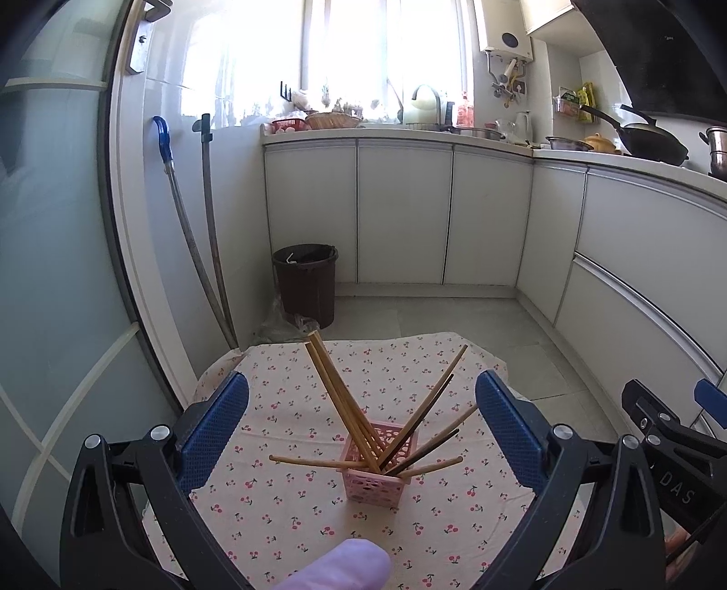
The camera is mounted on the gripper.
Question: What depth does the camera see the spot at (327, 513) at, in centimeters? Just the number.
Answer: 27.1

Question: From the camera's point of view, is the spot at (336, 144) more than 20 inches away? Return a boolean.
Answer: true

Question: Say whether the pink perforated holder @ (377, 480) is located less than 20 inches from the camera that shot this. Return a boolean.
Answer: true

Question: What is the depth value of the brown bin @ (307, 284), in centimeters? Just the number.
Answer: 100.3

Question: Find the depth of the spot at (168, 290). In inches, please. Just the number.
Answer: 20.6

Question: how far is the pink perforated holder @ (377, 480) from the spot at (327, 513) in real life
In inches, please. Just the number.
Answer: 4.2

